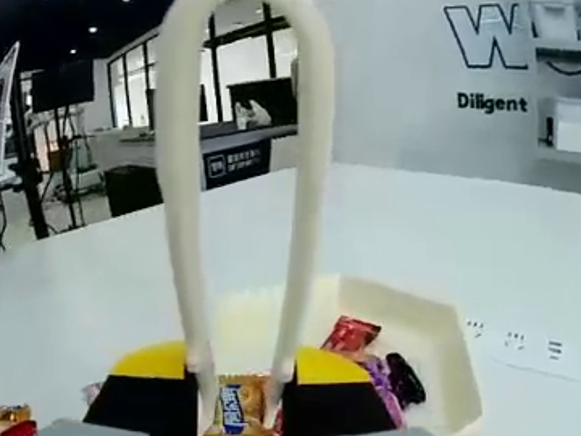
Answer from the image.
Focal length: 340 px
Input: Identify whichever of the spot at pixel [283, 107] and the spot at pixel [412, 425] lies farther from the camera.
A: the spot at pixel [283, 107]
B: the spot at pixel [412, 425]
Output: A
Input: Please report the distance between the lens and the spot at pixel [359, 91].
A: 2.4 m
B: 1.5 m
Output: A
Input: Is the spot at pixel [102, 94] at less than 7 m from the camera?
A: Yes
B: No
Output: A
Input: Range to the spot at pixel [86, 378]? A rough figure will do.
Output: 0.2 m
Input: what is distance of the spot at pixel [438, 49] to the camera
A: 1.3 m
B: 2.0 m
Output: B
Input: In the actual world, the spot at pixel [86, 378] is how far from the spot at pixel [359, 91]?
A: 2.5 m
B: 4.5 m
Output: A
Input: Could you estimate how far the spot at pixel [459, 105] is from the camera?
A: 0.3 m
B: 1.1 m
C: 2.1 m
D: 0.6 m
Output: C
